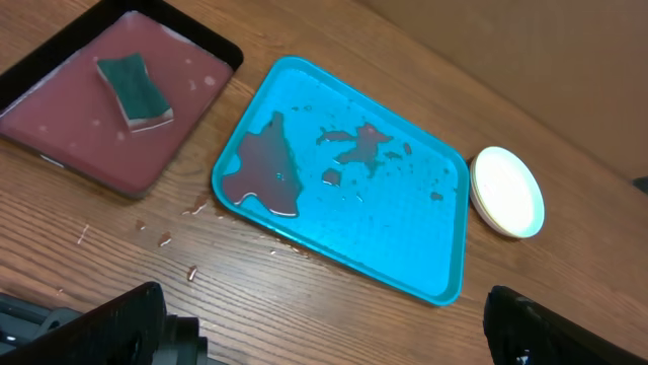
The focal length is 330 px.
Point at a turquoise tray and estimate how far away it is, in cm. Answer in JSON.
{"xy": [331, 172], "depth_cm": 50.8}
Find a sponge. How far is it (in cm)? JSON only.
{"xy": [145, 106], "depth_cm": 40.0}
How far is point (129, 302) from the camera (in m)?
0.078
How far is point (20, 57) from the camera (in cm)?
39.0
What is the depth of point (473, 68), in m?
0.781
